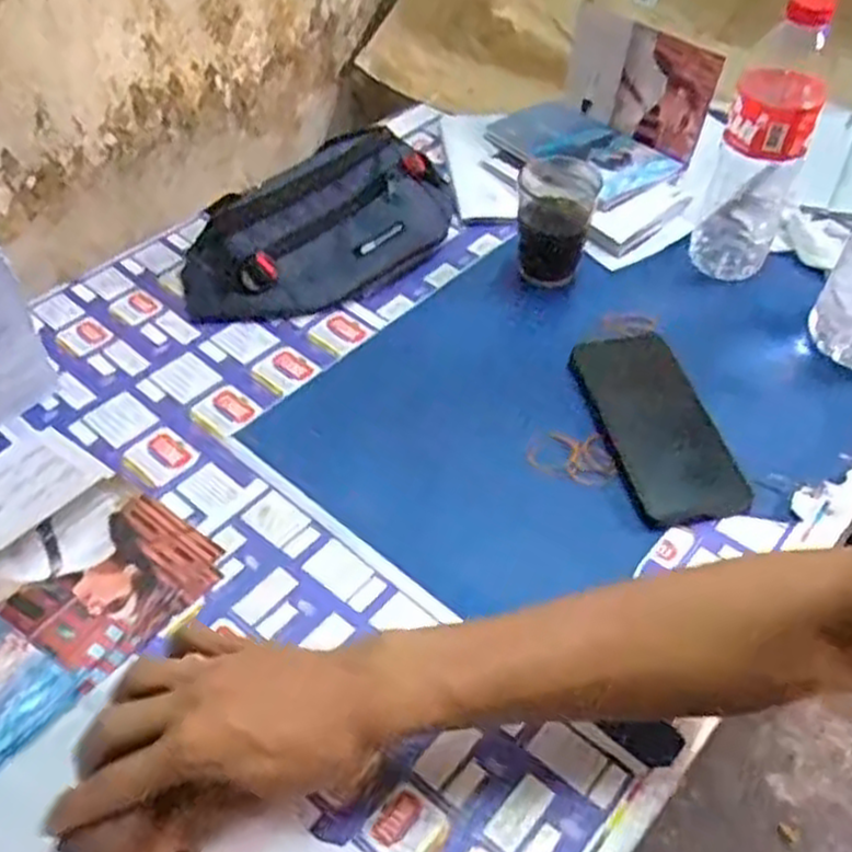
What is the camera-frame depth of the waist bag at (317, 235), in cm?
70.2
